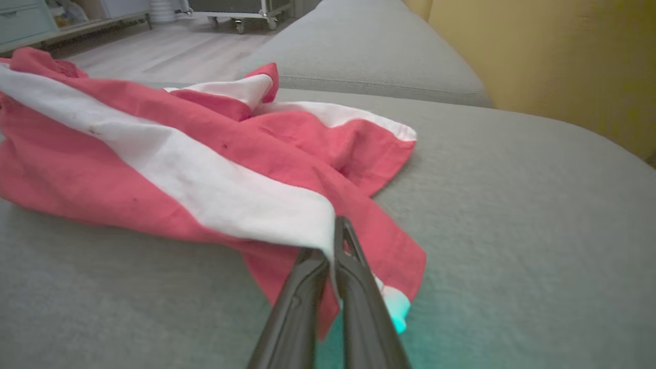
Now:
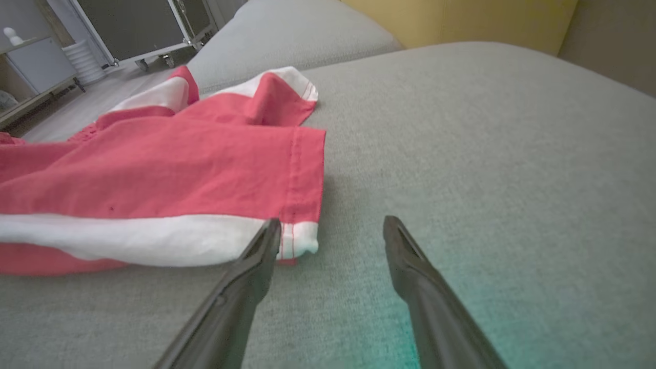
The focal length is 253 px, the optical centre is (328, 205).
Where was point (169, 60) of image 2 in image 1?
[240, 26]
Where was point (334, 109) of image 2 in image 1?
[438, 172]
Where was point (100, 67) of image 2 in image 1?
[173, 11]
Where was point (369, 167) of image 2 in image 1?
[483, 275]
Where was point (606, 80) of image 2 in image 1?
out of view
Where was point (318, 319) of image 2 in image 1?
out of view
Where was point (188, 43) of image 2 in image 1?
[264, 15]
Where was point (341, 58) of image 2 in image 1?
[426, 91]
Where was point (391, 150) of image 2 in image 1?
[510, 260]
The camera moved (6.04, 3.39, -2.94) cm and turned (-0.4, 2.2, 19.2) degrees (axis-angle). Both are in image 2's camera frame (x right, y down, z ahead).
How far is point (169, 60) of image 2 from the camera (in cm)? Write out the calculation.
Match in image 1: (240, 26)
Lens distortion: small
With the camera's turn undone = (240, 26) rotated by (0.4, -2.2, -19.2) degrees = (173, 62)
Disparity in x = 173 - 169 = 4 px, too small to triangulate
Estimated depth ≈ 217.2 cm
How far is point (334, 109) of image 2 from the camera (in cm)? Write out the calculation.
Match in image 1: (438, 172)
Lens distortion: small
With the camera's turn undone = (438, 172) rotated by (0.4, -2.2, -19.2) degrees = (410, 138)
Disparity in x = 410 - 334 = 76 px
Pixels from centre = 410 - 328 = 82 px
Depth = (focal length * move right - pixels from centre * move ahead) / disparity = (253 * 6.04 - 82 * (-2.94)) / 76 = (1528.12 - (-241.08)) / 76 = 1769.2 / 76 = 23.3 cm
